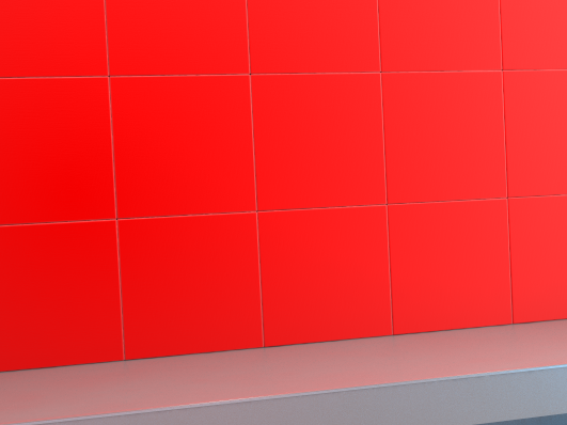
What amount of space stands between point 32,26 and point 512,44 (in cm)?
179

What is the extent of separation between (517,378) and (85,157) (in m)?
1.63

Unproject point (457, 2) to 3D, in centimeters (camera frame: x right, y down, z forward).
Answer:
(67, -81, 362)

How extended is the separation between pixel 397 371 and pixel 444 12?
1.46 m

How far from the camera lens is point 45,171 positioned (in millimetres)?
3306

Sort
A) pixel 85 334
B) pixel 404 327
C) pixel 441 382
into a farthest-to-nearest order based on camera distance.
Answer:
pixel 404 327 → pixel 85 334 → pixel 441 382

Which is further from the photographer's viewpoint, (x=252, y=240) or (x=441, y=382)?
(x=252, y=240)

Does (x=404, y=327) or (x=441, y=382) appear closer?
(x=441, y=382)

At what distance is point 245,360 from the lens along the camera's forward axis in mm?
3251

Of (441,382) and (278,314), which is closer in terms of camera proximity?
(441,382)

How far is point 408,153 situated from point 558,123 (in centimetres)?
65

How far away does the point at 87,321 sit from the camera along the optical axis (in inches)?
132

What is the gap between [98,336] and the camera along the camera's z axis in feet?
11.0

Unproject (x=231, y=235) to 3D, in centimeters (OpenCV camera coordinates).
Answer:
(-19, 8, 345)

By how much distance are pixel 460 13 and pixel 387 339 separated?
1.28 m

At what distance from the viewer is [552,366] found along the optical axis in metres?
2.86

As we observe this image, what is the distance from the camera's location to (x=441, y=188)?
3618mm

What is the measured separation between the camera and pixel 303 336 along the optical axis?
3.51 metres

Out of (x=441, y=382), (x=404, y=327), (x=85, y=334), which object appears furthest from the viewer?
(x=404, y=327)

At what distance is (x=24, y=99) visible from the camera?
3288mm

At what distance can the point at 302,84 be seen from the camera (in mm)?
3493

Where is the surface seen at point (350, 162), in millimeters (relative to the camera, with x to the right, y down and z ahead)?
(253, -186, 3539)

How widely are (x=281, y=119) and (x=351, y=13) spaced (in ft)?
1.58
